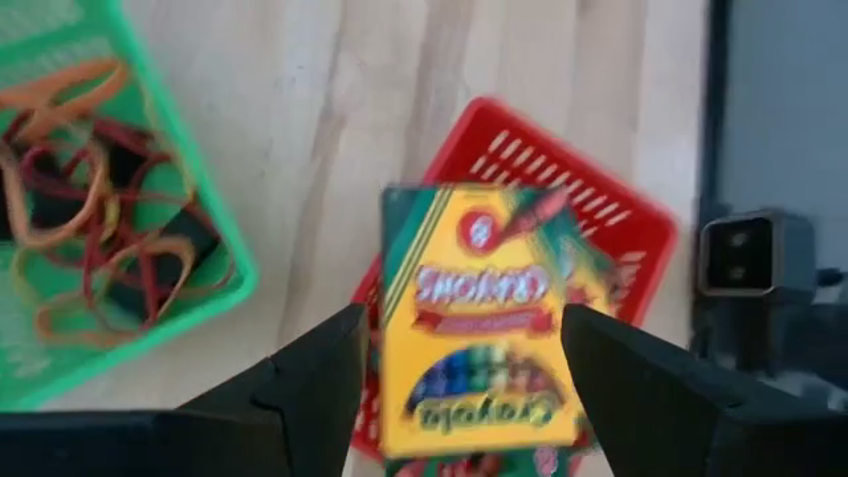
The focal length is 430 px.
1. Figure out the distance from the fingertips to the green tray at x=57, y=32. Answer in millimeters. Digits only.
215
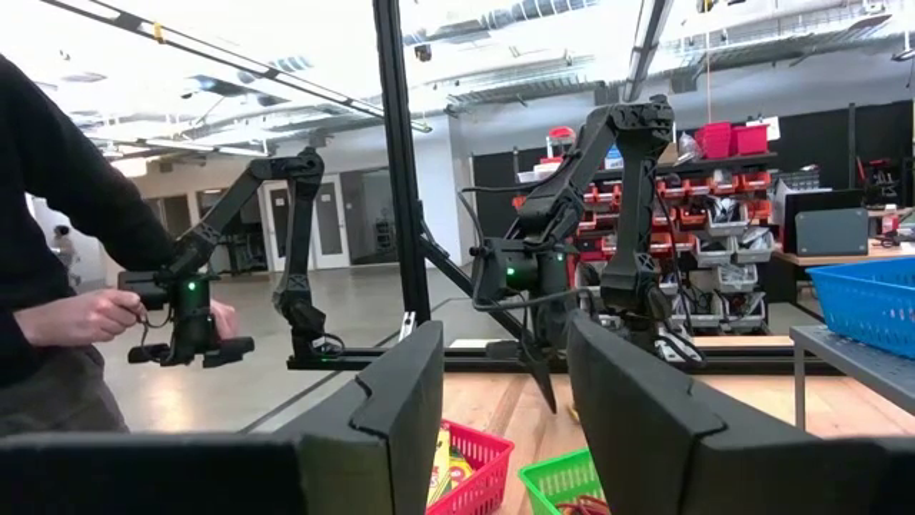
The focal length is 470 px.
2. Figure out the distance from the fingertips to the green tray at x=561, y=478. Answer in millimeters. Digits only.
336
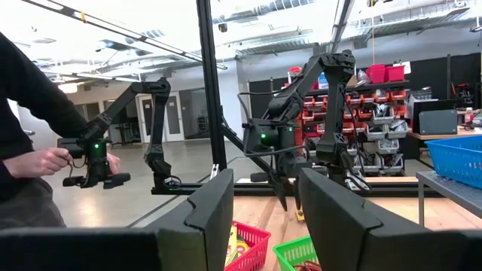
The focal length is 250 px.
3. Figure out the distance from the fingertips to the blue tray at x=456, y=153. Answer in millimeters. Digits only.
403
